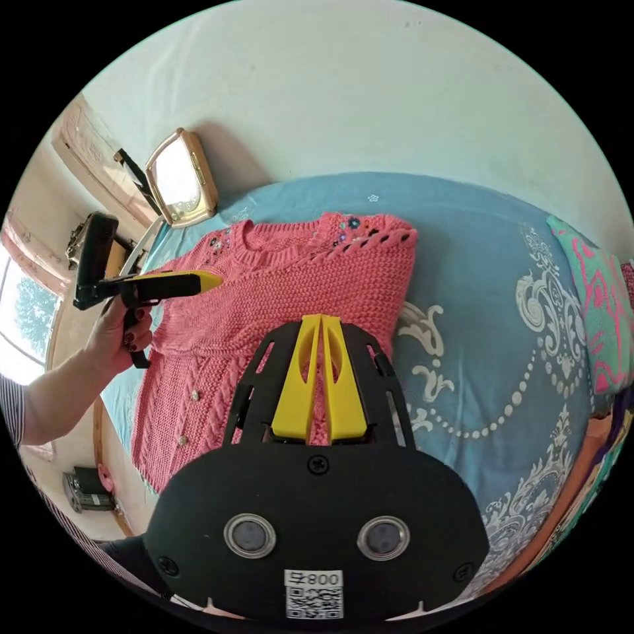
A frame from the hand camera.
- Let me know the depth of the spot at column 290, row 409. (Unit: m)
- approx. 0.065 m
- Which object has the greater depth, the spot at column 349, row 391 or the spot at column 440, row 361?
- the spot at column 440, row 361
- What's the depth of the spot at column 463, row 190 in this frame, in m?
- approx. 0.252 m
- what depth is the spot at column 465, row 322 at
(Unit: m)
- approx. 0.188 m
